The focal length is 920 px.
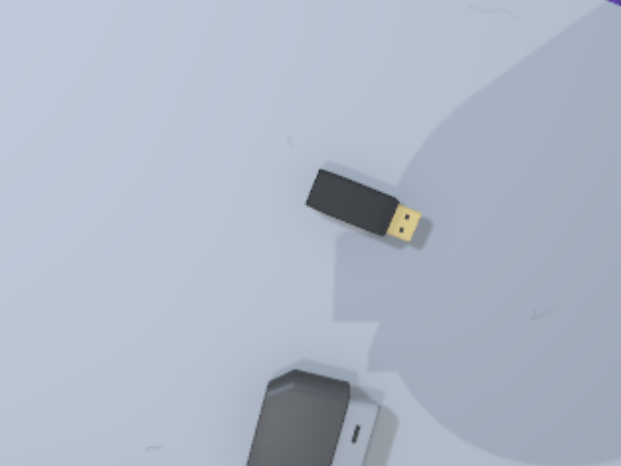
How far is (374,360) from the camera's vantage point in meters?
0.251

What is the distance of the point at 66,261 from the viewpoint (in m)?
0.244

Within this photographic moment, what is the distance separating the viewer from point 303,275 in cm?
24.7

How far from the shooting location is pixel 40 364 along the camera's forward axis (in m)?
0.248

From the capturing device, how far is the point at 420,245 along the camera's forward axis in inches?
9.72

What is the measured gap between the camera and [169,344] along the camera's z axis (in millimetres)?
248
